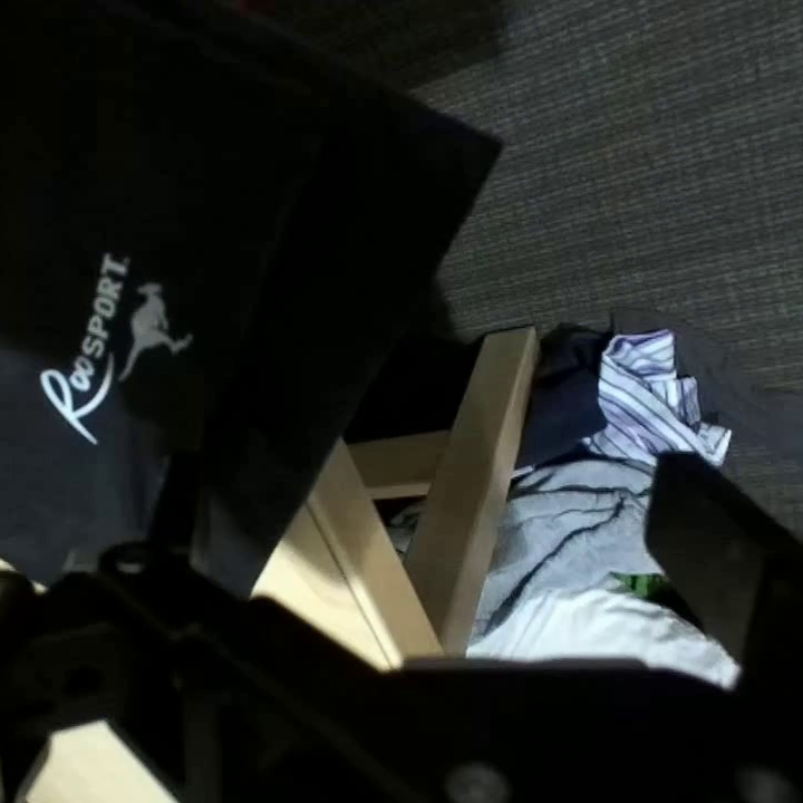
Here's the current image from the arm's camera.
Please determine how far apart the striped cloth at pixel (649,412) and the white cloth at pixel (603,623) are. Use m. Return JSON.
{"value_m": 0.249}
